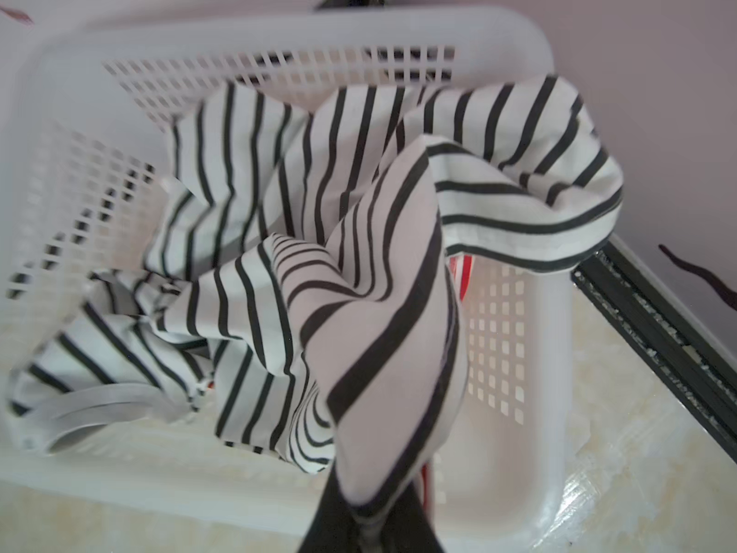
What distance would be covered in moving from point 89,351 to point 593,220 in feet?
0.944

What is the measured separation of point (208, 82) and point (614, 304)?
362 mm

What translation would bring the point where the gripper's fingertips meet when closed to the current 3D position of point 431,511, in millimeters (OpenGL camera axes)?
(27, -45, -37)

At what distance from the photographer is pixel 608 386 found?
23.9cm

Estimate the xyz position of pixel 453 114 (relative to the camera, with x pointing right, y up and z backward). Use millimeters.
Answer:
(46, 82, -164)

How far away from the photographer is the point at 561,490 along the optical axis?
0.143 meters

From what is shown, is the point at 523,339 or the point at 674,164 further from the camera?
the point at 674,164

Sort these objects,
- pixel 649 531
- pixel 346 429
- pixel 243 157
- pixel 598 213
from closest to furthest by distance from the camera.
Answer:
pixel 346 429, pixel 598 213, pixel 243 157, pixel 649 531

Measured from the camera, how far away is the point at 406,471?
0.215ft

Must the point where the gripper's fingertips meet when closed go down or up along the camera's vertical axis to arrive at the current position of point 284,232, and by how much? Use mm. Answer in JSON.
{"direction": "up", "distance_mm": 75}

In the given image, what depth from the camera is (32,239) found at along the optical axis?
0.218m

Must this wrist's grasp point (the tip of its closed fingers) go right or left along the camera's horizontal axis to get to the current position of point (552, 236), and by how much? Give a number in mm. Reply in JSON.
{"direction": "right", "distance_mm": 78}

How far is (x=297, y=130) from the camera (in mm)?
198

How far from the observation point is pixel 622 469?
23.3 cm

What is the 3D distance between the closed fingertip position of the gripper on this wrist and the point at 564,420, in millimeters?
105

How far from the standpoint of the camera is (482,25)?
167 millimetres

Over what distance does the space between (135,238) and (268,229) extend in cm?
15.4

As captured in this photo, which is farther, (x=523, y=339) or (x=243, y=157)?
(x=243, y=157)

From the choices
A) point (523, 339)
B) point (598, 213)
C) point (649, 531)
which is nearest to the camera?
point (598, 213)

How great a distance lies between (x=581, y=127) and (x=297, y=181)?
0.521 ft

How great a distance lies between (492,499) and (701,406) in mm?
229

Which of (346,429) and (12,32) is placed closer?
(346,429)

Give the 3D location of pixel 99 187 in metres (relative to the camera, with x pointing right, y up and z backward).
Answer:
(-0.221, 0.069, -0.252)

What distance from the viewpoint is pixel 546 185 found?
0.141 m

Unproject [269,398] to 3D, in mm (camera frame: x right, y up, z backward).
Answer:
(-66, -75, -209)

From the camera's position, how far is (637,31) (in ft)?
0.579

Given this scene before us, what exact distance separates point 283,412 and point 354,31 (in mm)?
227
